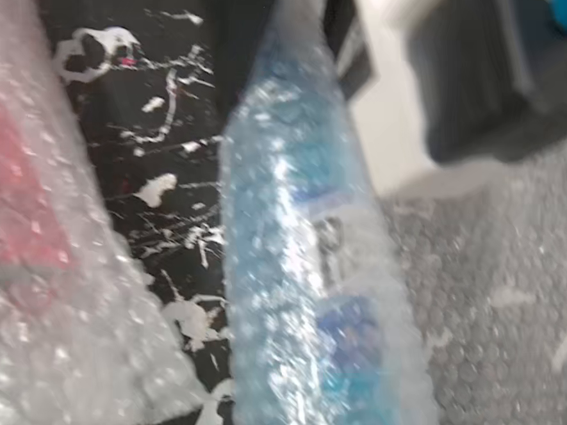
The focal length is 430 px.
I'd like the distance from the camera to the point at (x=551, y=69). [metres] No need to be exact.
Along the camera's viewing axis, the point at (x=551, y=69) is 0.08 metres out.

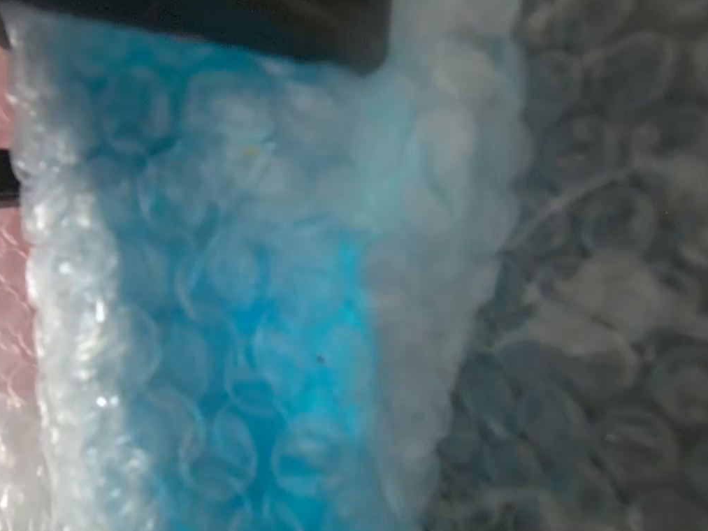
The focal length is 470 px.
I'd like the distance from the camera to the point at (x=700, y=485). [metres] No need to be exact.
Along the camera's viewing axis, the point at (x=700, y=485) is 0.08 metres out.

